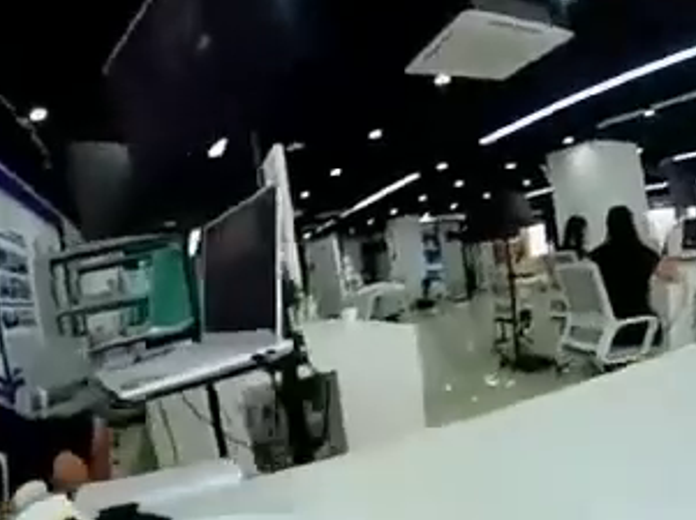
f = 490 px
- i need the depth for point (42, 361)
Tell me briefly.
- Point (42, 361) sits about 3.412 meters away.
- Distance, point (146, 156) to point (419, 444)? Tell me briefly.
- Approximately 0.813 meters.
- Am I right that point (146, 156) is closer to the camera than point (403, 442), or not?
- No
